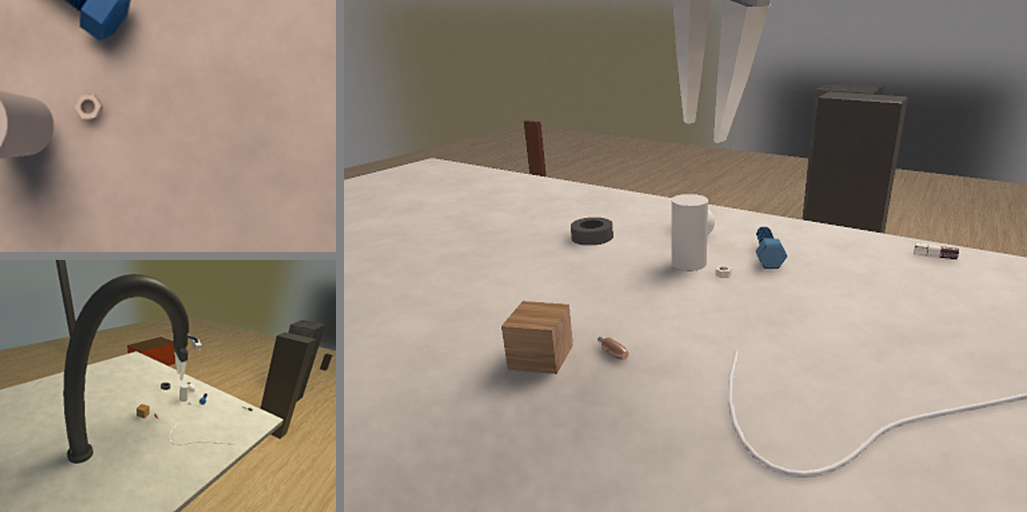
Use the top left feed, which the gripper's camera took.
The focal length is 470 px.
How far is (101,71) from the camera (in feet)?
1.062

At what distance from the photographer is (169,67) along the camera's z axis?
0.320 meters

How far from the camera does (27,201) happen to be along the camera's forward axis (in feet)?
1.071

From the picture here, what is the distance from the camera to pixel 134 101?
322 millimetres
